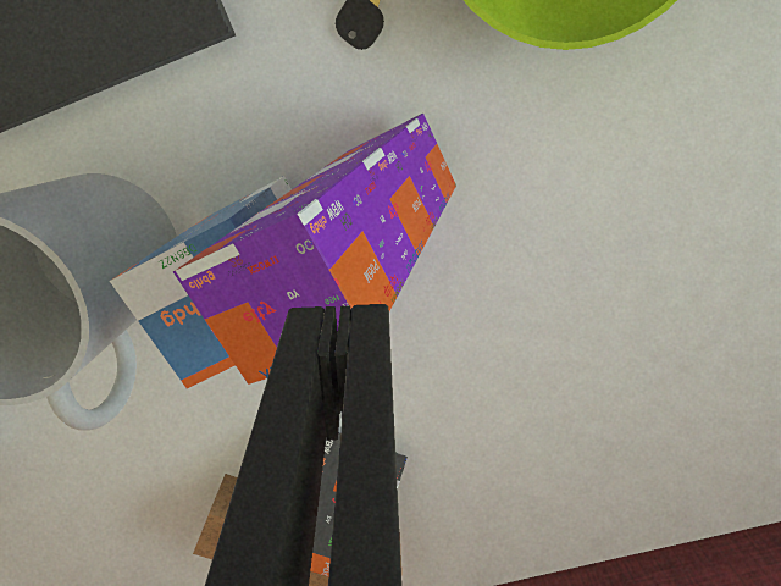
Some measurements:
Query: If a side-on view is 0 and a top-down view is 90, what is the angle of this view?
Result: 71 deg.
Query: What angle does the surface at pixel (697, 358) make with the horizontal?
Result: 0 deg.
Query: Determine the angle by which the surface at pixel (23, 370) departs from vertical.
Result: 0 deg.
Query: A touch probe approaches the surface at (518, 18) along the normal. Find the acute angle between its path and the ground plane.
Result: 32 deg.
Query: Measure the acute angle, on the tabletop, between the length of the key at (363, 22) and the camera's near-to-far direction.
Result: 40 deg.
